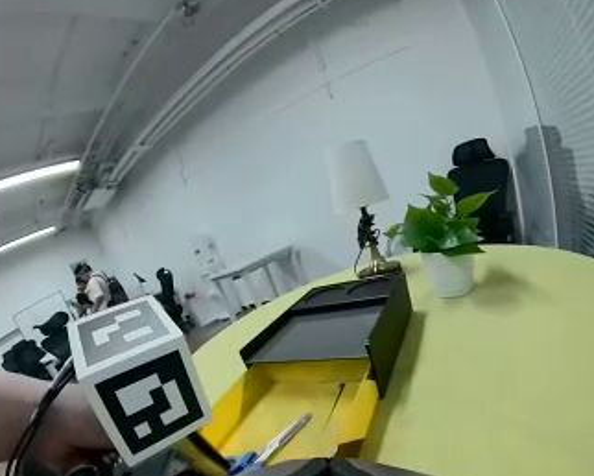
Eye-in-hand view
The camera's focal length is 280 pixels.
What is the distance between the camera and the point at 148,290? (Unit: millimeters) 5679 millimeters.
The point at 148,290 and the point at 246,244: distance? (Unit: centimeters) 322.0 centimeters.
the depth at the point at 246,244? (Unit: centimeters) 389.5 centimeters.
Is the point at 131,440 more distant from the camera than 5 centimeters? Yes.
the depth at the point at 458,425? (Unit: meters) 0.203 meters.
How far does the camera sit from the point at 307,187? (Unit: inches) 125.7 inches.
